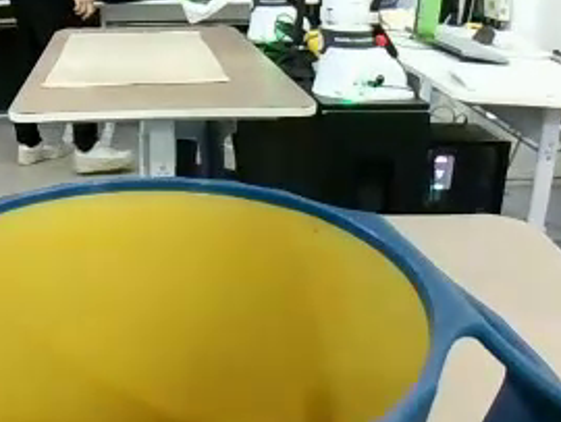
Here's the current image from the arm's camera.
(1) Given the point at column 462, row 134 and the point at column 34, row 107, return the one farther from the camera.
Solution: The point at column 462, row 134
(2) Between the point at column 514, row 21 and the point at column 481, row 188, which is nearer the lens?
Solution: The point at column 481, row 188
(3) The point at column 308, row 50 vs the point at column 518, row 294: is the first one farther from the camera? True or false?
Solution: True
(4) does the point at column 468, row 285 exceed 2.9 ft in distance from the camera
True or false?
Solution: False
